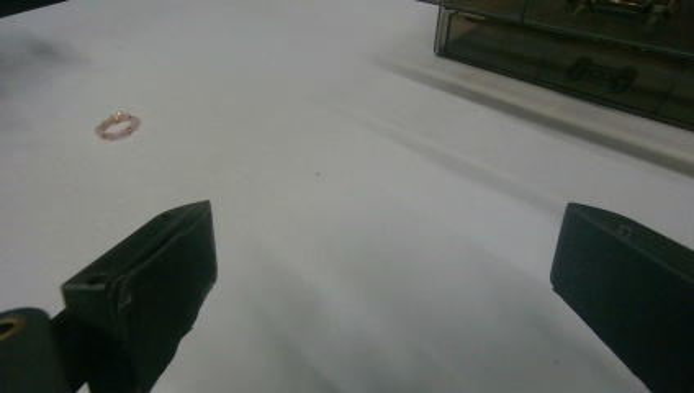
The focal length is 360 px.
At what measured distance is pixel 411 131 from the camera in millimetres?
226

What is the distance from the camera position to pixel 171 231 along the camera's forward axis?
2.85 inches

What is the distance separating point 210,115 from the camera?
0.25m

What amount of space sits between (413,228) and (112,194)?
0.17 meters

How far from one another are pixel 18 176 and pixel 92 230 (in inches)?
3.31

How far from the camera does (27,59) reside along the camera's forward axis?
0.34 m

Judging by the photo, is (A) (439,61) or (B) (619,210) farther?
(A) (439,61)

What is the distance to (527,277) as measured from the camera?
0.496 ft

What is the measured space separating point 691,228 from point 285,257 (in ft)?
0.61

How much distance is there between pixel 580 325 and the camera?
13.6cm

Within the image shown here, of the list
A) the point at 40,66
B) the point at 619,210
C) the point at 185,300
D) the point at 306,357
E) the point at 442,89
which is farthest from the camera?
the point at 40,66

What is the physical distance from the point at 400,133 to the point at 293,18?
0.22 m

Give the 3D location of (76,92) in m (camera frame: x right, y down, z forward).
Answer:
(-0.221, -0.085, 0.288)

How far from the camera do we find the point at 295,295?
15.3 cm

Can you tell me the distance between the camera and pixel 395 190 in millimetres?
192

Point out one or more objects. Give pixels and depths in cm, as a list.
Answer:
- smoked plastic organiser box (575,49): 22.1 cm

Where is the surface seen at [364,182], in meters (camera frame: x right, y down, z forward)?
(0.010, -0.007, 0.197)

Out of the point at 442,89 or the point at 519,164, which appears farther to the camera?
the point at 442,89
